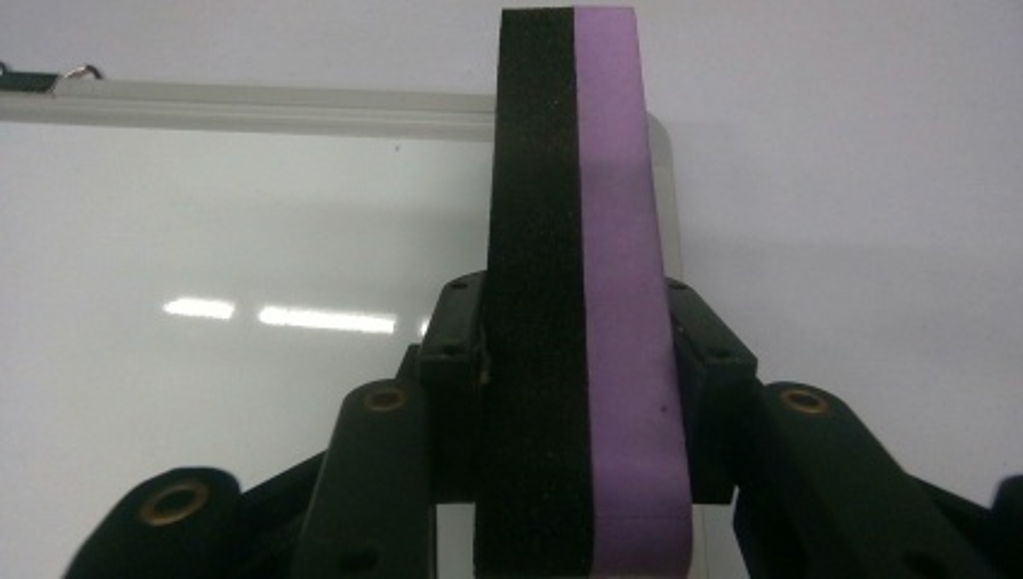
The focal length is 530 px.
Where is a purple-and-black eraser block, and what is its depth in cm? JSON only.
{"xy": [585, 505], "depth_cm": 6.9}
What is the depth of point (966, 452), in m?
0.129
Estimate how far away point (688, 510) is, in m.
0.069
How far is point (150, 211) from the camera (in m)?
0.148
